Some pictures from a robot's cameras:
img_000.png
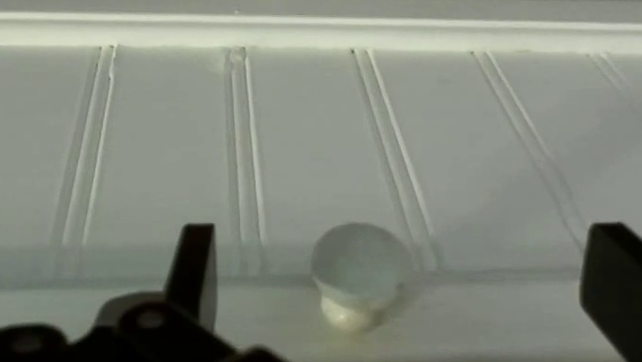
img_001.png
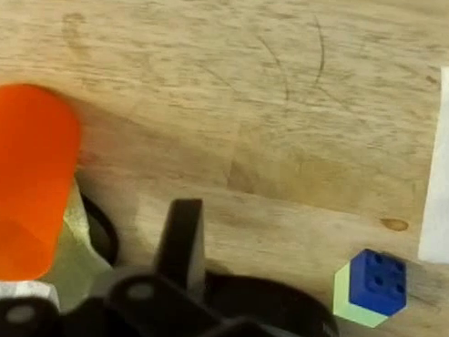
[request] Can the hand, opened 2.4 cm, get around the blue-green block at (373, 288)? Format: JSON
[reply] {"value": false}
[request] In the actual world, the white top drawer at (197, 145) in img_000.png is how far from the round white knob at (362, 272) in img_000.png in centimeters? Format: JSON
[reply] {"value_cm": 9.9}
